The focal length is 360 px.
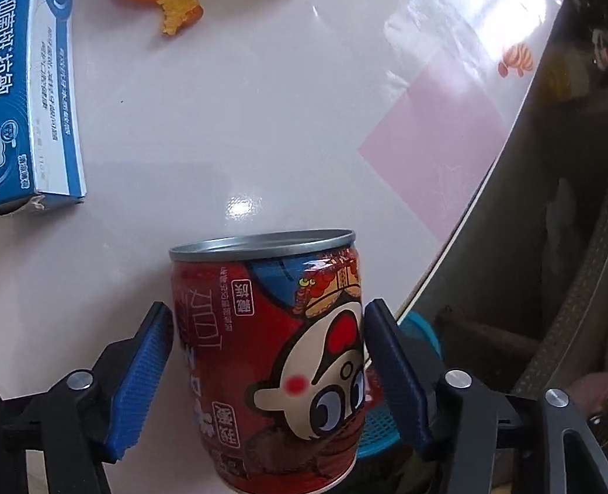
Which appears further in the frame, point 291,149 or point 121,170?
point 291,149

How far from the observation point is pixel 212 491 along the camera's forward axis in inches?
5.65

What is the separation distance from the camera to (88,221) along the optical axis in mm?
120

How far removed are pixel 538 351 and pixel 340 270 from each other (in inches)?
23.53

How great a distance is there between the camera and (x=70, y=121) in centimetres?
10.7

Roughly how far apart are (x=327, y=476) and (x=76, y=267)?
0.392 feet

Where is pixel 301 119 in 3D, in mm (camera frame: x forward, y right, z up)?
(145, -1, 54)

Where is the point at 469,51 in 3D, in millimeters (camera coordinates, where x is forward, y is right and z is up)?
(175, 104, 115)

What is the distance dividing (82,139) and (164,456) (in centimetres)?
14.5

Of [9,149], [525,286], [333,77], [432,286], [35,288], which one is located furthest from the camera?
[525,286]

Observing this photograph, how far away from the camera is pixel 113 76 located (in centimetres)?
11.7

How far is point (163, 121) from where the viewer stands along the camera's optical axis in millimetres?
126

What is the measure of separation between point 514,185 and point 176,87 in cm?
96.2

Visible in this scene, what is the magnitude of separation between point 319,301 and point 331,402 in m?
0.031

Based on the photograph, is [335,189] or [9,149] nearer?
[9,149]

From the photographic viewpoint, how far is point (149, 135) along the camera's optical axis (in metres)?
0.125

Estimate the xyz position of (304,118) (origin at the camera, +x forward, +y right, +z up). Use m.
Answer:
(0.145, 0.001, 0.055)

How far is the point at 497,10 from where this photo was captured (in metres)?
0.184

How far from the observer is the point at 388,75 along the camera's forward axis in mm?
157

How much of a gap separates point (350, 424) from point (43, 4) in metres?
0.173

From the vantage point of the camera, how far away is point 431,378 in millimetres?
80

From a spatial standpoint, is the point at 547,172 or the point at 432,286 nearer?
the point at 432,286

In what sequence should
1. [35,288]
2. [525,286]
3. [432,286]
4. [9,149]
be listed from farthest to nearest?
1. [525,286]
2. [432,286]
3. [35,288]
4. [9,149]
